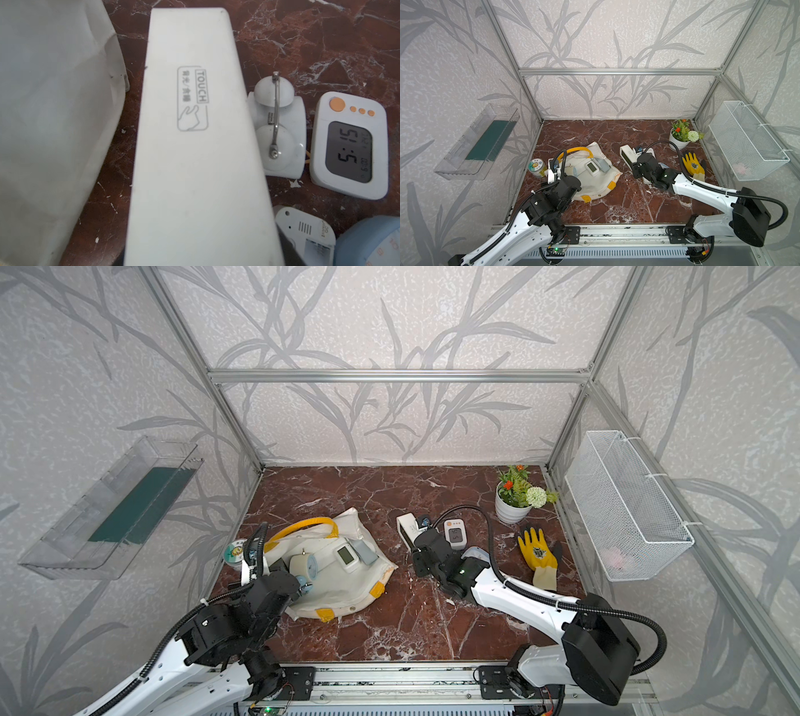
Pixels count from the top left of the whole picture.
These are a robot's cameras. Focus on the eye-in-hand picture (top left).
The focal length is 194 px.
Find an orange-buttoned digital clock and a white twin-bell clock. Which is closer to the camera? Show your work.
Orange-buttoned digital clock: pixel (349, 145), depth: about 20.1 cm
White twin-bell clock: pixel (277, 126), depth: about 14.7 cm
Depths: 14.7 < 20.1
Closer: white twin-bell clock
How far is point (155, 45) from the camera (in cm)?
10.5
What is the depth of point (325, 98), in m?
0.220
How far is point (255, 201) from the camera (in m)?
0.066
